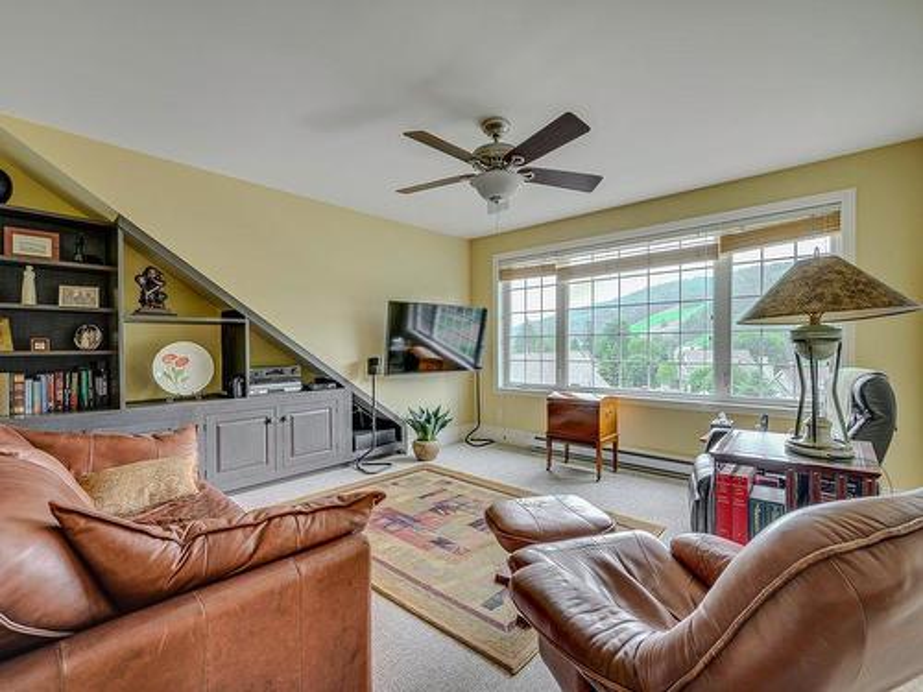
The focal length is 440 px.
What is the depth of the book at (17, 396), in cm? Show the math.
Opposite edges: (17, 372), (17, 415)
Actual span: about 26.5 cm
Span in the image = 415 - 372 = 43 px
Depth = focal length * actual span / span in the image = 440 * 26.5 / 43 = 271.2 cm
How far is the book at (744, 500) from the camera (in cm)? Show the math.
Opposite edges: (746, 466), (739, 543)
Actual span: about 34.8 cm
Span in the image = sqrt((746 - 739)^2 + (543 - 466)^2) = 77 px
Depth = focal length * actual span / span in the image = 440 * 34.8 / 77 = 198.9 cm
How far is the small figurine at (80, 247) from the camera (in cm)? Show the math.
Opposite edges: (79, 235), (79, 262)
Actual span: about 19.1 cm
Span in the image = 262 - 235 = 27 px
Depth = focal length * actual span / span in the image = 440 * 19.1 / 27 = 311.3 cm
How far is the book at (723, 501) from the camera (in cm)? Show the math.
Opposite edges: (725, 464), (722, 537)
Actual span: about 33.6 cm
Span in the image = sqrt((725 - 722)^2 + (537 - 464)^2) = 73 px
Depth = focal length * actual span / span in the image = 440 * 33.6 / 73 = 202.5 cm
